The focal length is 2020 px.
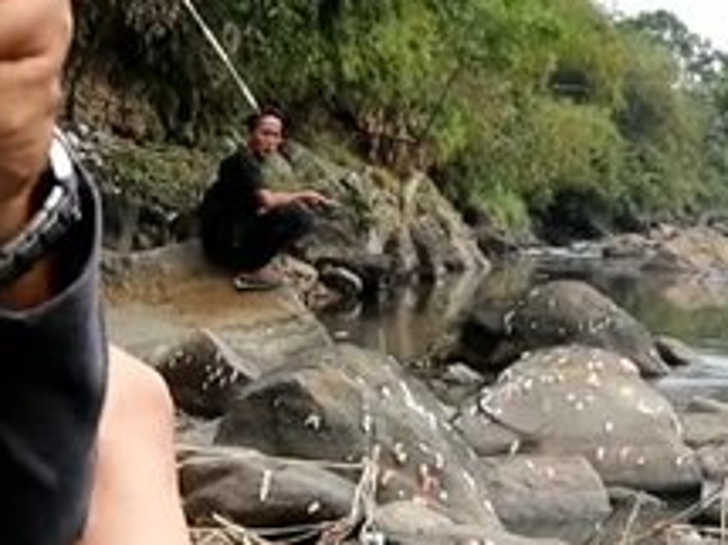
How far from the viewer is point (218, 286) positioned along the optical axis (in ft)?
51.0

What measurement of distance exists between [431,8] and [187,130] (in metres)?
3.01

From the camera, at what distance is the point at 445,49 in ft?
74.9

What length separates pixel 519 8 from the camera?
24652 millimetres

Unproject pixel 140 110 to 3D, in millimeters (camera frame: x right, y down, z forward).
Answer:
(-2069, -1509, 18697)

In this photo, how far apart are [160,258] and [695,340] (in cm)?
752

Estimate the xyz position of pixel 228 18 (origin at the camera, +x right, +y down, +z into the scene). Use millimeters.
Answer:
(-1131, -2133, 16937)

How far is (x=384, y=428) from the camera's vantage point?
772cm

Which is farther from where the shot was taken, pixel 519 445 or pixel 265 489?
pixel 519 445

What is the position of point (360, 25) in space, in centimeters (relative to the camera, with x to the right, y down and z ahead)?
(-3, -236, 1939)

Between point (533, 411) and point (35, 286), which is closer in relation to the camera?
point (35, 286)

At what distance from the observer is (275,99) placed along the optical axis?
20.9m

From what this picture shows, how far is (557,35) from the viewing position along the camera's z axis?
2730 centimetres

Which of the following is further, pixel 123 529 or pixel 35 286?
pixel 123 529

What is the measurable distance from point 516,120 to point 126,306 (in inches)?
785

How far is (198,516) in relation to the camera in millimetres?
6408

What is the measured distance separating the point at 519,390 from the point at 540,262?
87.3 ft

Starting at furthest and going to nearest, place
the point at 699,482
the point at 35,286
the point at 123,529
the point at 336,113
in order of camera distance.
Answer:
1. the point at 336,113
2. the point at 699,482
3. the point at 123,529
4. the point at 35,286

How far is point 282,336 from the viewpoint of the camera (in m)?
14.7

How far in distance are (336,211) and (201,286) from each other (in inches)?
300

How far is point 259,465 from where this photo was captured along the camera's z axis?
6730mm

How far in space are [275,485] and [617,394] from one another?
206 inches

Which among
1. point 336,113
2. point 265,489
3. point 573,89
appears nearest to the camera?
point 265,489
